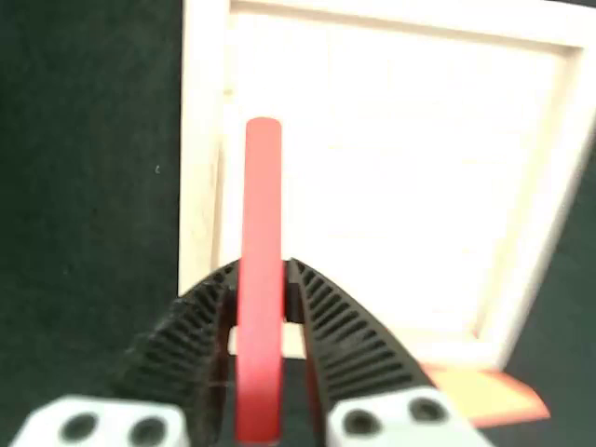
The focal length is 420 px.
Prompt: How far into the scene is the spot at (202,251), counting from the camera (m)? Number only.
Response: 0.138

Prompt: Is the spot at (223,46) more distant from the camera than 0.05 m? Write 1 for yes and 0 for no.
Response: 1

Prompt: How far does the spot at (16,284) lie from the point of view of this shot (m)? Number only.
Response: 0.147

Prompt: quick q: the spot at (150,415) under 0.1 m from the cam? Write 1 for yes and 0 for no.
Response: 1

